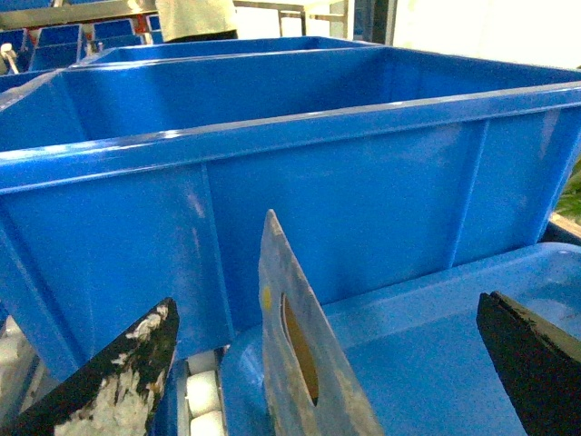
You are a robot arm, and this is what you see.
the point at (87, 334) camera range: 228 mm
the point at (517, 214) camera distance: 325 mm
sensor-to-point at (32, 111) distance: 322 mm
